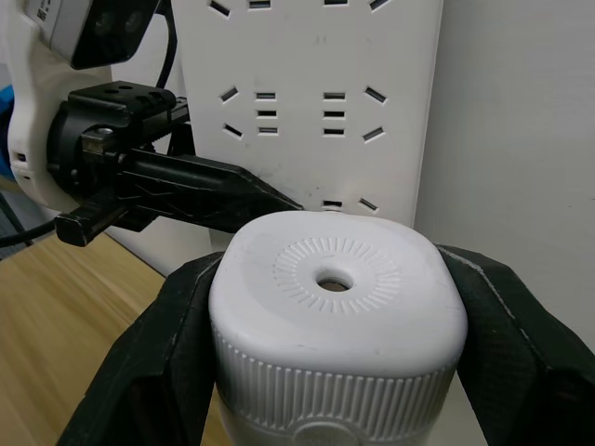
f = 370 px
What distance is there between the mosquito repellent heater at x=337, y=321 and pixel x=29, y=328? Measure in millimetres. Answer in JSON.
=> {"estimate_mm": 480}
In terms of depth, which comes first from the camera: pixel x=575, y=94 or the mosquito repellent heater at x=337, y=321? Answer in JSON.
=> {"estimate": "mosquito repellent heater at x=337, y=321"}
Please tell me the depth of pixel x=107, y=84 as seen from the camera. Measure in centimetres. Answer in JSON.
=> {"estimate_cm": 15}
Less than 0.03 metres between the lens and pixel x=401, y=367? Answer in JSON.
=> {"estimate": false}
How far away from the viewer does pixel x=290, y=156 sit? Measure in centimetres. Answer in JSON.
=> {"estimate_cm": 13}
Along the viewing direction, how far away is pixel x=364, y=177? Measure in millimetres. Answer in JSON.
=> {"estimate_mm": 124}
